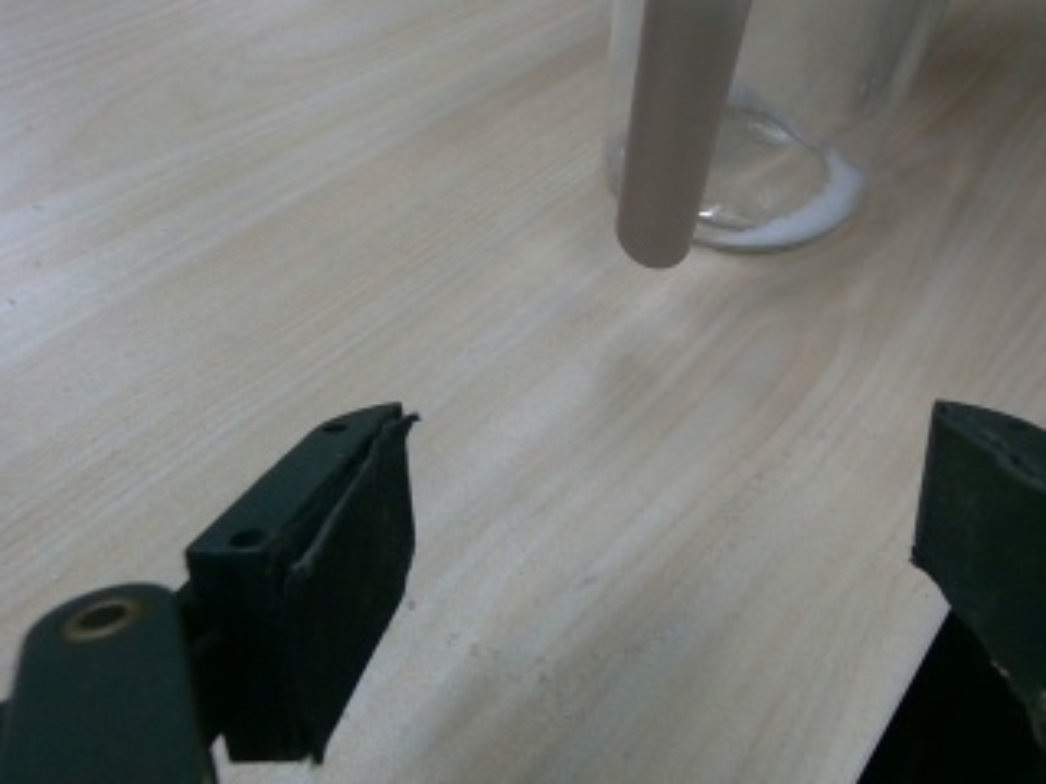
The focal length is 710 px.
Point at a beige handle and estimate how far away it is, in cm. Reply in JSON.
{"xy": [665, 151], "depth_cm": 13.6}
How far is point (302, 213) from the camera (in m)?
0.191
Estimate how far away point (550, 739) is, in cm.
12.2
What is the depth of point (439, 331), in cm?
17.1
